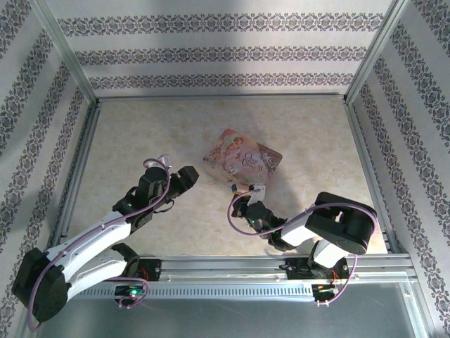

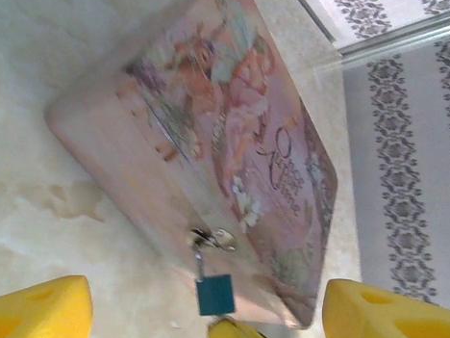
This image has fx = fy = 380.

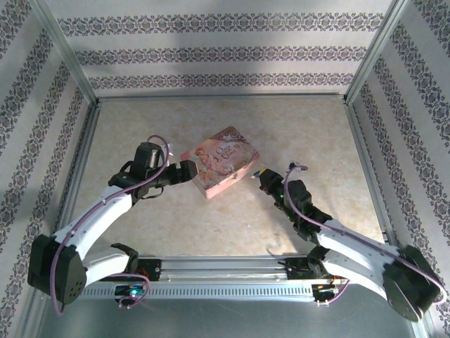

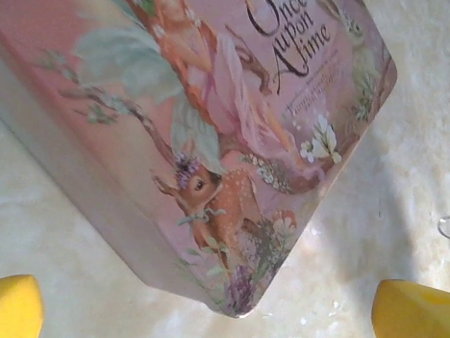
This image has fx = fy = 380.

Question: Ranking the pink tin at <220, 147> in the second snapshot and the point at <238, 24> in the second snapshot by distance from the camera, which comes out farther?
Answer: The point at <238, 24> in the second snapshot

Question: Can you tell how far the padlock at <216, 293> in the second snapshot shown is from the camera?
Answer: ~24.8 cm

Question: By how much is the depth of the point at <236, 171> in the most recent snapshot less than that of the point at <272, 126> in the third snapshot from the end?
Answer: 11.3 cm

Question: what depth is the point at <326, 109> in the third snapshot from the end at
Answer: ~68.5 cm

